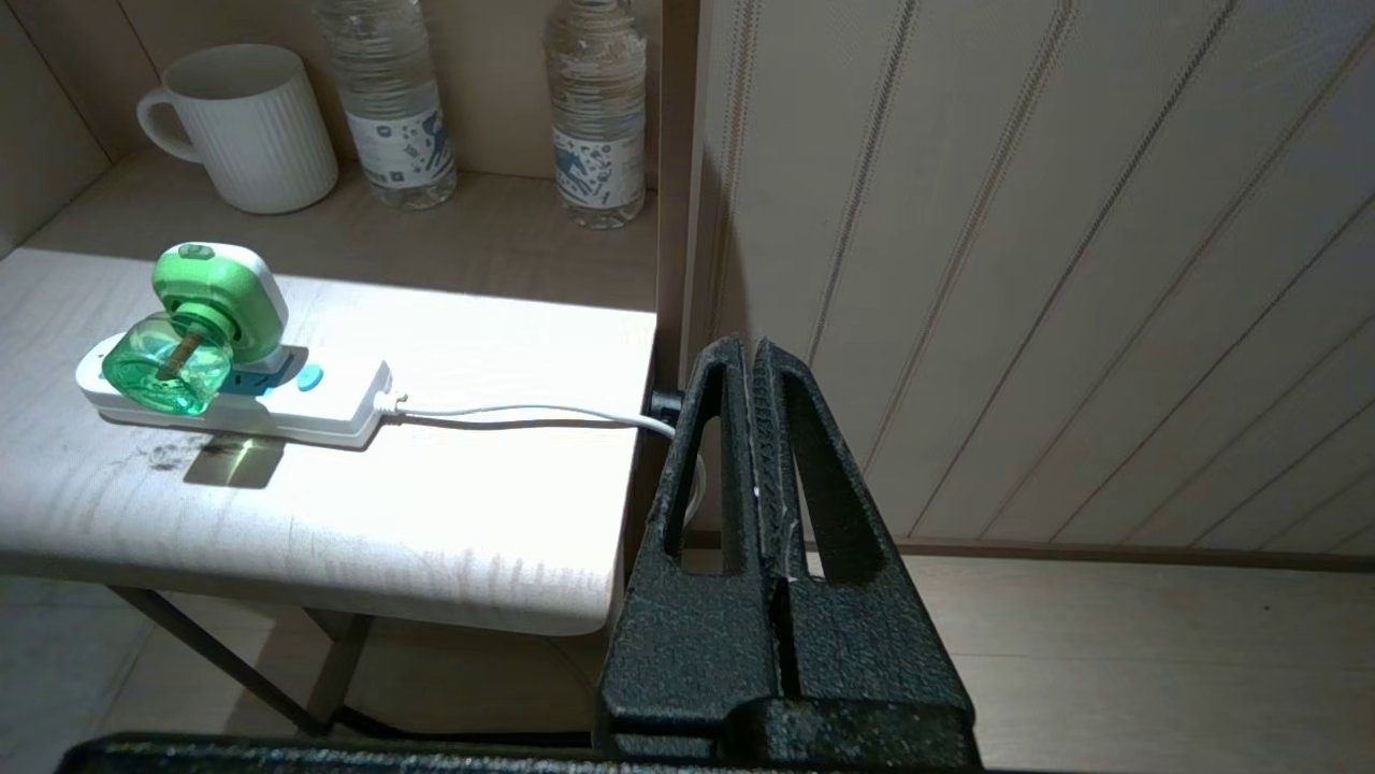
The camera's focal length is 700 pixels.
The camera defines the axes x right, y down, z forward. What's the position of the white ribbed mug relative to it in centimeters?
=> -29.2, -19.8, 47.1
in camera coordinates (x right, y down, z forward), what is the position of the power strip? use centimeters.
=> -20.3, 1.3, 37.3
